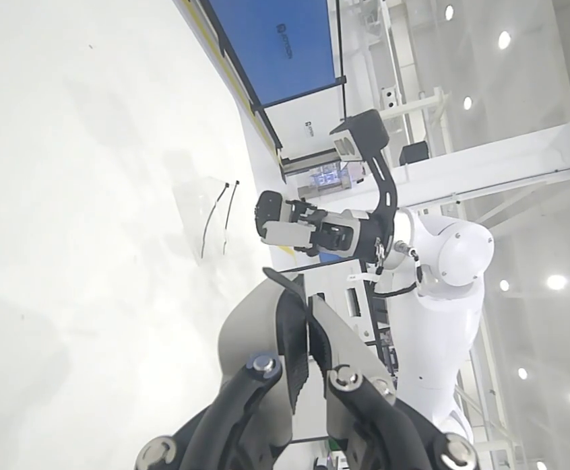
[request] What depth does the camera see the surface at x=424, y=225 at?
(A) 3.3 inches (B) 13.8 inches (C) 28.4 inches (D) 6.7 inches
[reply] B
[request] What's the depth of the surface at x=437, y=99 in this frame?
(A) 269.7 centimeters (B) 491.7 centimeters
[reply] B
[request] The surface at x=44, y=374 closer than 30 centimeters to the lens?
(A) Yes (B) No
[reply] A
